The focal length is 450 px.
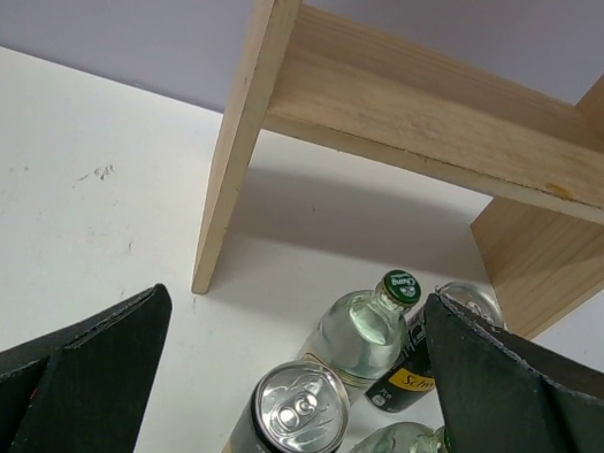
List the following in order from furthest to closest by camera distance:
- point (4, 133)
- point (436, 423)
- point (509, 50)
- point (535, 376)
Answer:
point (509, 50) > point (4, 133) > point (436, 423) > point (535, 376)

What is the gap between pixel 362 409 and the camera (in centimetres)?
40.9

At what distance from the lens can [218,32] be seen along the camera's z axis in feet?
1.883

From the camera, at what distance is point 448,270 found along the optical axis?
0.580m

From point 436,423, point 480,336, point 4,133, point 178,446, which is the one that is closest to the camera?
point 480,336

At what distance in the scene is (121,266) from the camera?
427mm

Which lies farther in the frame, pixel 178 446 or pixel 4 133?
pixel 4 133

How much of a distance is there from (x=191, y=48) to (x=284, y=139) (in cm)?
16.8

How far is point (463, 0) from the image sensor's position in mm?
543

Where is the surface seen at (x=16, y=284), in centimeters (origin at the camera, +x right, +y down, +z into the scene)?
(-24.2, 4.9, 38.2)

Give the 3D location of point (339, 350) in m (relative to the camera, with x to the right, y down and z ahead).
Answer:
(0.027, 0.089, 0.319)

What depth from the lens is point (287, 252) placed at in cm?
50.9

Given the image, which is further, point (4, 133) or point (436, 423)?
point (4, 133)

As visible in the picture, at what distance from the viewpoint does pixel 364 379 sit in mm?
326

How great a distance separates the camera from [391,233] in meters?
0.591

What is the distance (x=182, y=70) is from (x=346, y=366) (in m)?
0.463

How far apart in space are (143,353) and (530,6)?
61.1 centimetres

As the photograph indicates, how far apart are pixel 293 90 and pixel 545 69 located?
451 mm

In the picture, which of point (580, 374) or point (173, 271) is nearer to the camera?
point (580, 374)

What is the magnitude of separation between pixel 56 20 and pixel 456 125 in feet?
1.628

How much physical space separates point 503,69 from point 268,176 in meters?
0.346

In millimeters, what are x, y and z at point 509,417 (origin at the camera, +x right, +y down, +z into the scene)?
(40, 37, 84)

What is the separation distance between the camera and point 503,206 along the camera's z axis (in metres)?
0.602
